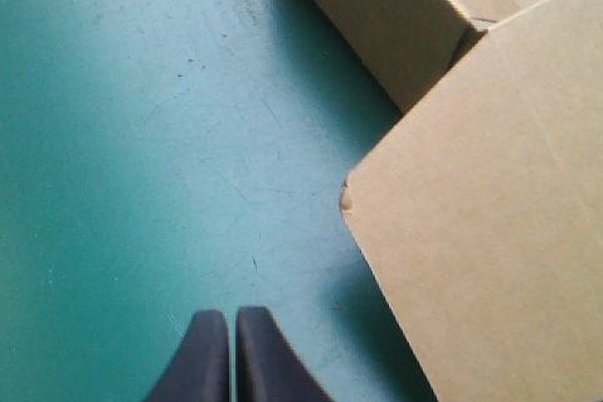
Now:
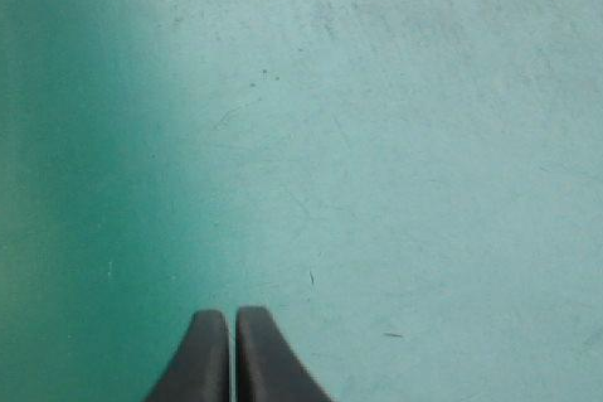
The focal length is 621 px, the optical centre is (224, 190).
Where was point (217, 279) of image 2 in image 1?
[160, 273]
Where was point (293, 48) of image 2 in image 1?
[218, 35]
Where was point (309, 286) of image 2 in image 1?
[252, 270]
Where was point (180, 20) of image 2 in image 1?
[102, 16]
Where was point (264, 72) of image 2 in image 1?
[191, 61]
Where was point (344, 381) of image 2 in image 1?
hidden
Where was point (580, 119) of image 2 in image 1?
hidden
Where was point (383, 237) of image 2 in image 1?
[320, 214]
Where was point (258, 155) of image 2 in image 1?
[192, 145]
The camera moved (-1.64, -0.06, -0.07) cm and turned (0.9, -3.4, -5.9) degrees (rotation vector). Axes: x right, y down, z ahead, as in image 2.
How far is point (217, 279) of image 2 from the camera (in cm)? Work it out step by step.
In image 1: (160, 273)
Lens distortion: small
Corrected for the turn = (160, 273) rotated by (-0.9, 3.4, 5.9) degrees = (188, 277)
Parallax in x = 188 - 217 = -29 px
Pixels from centre = 188 - 224 = -36 px
Depth = (focal length * move right - pixels from centre * move ahead) / parallax = (621 * (-1.64) - (-36) * (-0.07)) / (-29) = (-1018.44 - 2.52) / (-29) = -1020.96 / (-29) = 35.2 cm
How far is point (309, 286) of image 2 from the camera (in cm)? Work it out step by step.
In image 1: (252, 270)
Lens distortion: small
Corrected for the turn = (252, 270) rotated by (-0.9, 3.4, 5.9) degrees = (280, 285)
Parallax in x = 280 - 309 = -29 px
Pixels from centre = 280 - 224 = 56 px
Depth = (focal length * move right - pixels from centre * move ahead) / parallax = (621 * (-1.64) - 56 * (-0.07)) / (-29) = (-1018.44 - (-3.92)) / (-29) = -1014.52 / (-29) = 35.0 cm
